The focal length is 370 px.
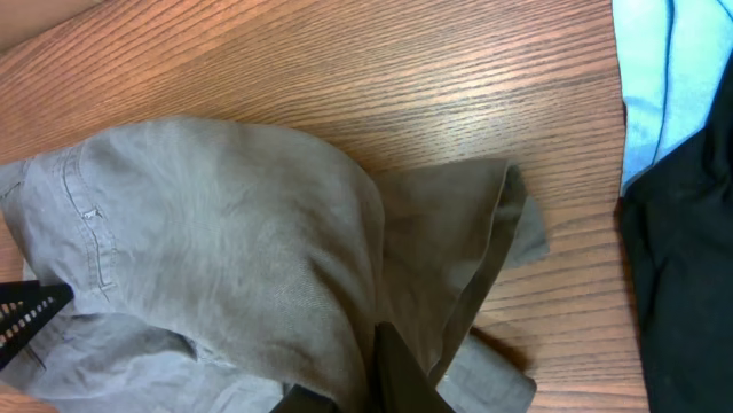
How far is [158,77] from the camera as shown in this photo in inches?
12.82

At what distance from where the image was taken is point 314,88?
0.927 feet

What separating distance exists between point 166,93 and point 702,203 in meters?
0.388

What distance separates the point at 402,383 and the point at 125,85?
383 millimetres

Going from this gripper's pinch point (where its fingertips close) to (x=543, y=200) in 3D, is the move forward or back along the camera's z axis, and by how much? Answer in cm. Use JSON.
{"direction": "forward", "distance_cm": 14.9}

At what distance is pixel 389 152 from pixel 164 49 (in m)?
0.220

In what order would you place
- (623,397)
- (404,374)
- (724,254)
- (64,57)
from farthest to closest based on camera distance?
(64,57), (623,397), (724,254), (404,374)

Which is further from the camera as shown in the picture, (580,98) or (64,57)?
(64,57)

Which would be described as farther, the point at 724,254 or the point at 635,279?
the point at 635,279

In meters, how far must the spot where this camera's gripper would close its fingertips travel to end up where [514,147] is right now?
0.195

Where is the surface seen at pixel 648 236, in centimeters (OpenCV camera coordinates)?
(16.1, 1.8, 20.8)

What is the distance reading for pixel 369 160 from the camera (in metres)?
0.277

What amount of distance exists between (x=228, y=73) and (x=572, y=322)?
0.318 metres

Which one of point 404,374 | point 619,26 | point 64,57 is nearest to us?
point 404,374

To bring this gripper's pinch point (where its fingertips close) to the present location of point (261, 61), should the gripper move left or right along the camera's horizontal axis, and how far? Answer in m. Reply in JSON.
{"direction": "left", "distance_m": 0.080}

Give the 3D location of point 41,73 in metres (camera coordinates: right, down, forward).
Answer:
(-0.322, -0.131, 0.369)

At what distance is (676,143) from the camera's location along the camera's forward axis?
20.6 centimetres

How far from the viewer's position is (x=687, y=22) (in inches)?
7.88

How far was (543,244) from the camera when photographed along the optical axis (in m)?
0.246

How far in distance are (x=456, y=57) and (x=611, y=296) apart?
7.34 inches

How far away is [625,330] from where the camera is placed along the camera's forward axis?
239 millimetres

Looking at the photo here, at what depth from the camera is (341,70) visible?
0.899 ft

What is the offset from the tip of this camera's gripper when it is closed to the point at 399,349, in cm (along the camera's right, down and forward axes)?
(0.7, -0.6, -2.0)

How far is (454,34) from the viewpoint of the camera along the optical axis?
0.247 m

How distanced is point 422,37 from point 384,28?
28 mm

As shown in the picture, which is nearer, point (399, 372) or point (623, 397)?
point (399, 372)

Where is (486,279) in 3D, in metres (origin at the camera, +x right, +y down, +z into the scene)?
(0.081, 0.049, 0.243)
